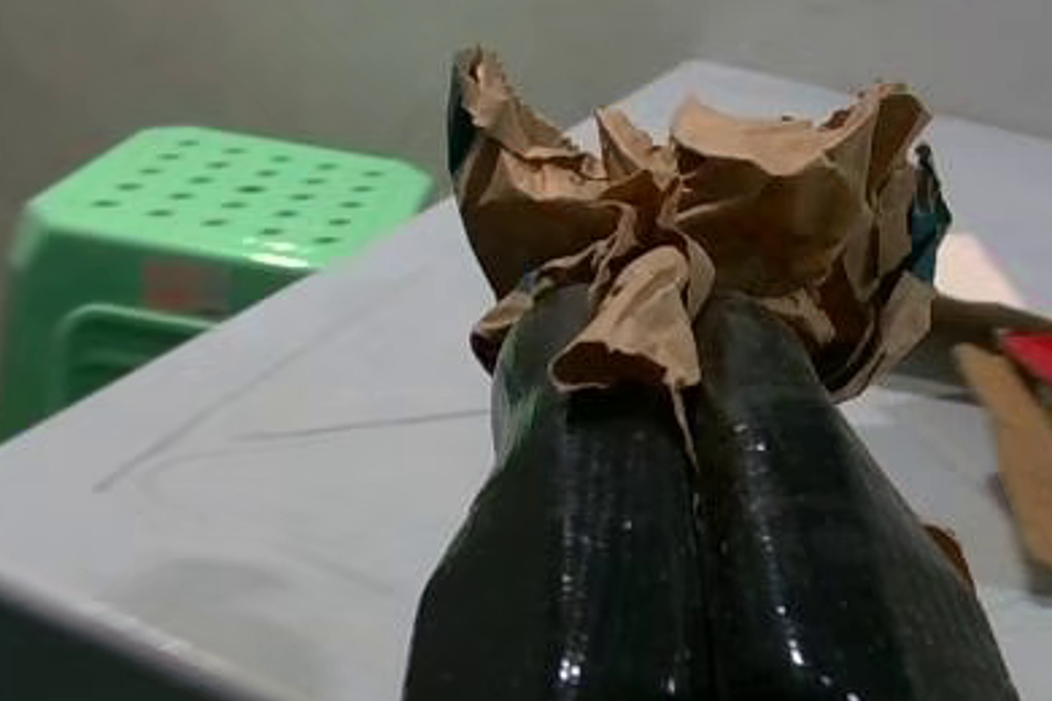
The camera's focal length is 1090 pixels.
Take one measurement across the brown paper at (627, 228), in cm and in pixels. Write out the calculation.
True size ~ 5.4 cm
Endpoints: (462, 215), (911, 252)
Size in the image = sqrt((911 - 462)**2 + (252 - 215)**2) = 451 px
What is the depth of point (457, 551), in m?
0.07
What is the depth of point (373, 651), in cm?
20.4
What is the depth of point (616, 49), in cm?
93.8
